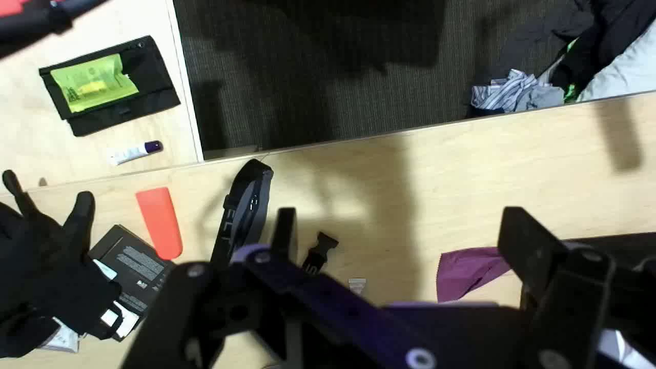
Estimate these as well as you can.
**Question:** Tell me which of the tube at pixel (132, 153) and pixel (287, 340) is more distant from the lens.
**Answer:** the tube at pixel (132, 153)

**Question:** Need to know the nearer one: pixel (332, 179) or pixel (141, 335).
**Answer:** pixel (141, 335)

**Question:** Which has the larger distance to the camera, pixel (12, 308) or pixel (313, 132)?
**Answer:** pixel (313, 132)

